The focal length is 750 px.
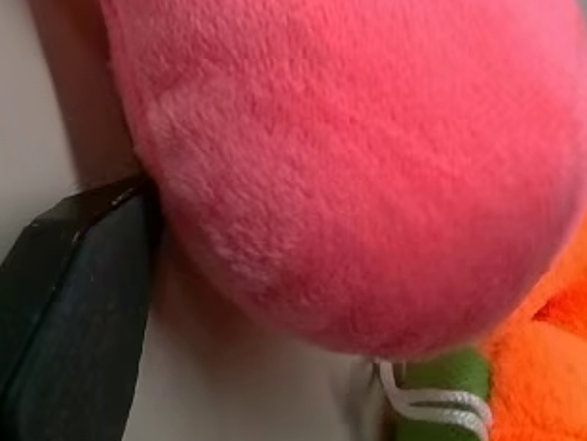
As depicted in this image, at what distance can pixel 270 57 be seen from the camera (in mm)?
88

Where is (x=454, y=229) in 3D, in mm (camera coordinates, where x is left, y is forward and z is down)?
(-19, 90, 1)

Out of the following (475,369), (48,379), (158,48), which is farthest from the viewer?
(475,369)

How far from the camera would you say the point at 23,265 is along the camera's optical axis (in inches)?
2.96

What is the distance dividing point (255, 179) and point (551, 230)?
38 millimetres

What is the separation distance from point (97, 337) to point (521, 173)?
0.052m

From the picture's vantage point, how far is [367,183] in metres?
0.088

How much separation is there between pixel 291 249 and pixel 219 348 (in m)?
0.030

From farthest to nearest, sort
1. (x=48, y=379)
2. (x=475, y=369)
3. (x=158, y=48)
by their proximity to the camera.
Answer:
(x=475, y=369)
(x=158, y=48)
(x=48, y=379)

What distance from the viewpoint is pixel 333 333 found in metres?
0.097

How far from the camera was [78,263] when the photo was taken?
75 millimetres

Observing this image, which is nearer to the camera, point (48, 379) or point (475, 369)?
point (48, 379)

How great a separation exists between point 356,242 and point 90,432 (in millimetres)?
35

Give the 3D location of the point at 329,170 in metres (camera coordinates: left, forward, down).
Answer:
(-0.004, 0.088, -0.006)

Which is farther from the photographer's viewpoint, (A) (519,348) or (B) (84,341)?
(A) (519,348)

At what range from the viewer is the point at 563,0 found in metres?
0.100

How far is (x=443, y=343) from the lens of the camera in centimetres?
10.2

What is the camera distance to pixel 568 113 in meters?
0.091

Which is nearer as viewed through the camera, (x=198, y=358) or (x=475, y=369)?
(x=198, y=358)

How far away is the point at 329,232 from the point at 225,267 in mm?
14

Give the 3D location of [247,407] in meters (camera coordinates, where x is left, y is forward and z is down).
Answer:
(0.007, 0.117, 0.028)

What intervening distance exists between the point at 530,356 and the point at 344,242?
8.0 centimetres

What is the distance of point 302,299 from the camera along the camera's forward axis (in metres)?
0.093
